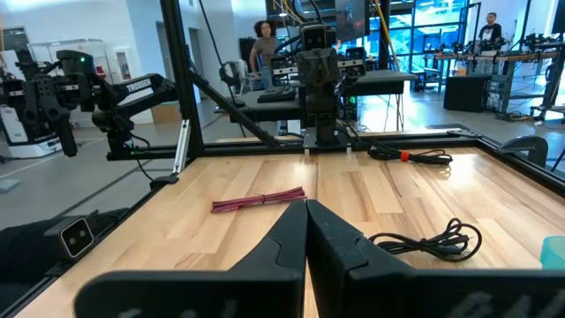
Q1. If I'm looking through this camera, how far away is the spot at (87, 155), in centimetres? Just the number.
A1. 390.5

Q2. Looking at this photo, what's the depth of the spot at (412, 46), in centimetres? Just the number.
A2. 475.5

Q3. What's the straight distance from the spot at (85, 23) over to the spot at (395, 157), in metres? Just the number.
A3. 4.764

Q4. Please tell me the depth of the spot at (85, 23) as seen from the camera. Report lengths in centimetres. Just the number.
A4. 389.5

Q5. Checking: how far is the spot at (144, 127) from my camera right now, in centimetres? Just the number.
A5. 382.0

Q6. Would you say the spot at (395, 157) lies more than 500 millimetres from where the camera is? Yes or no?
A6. yes

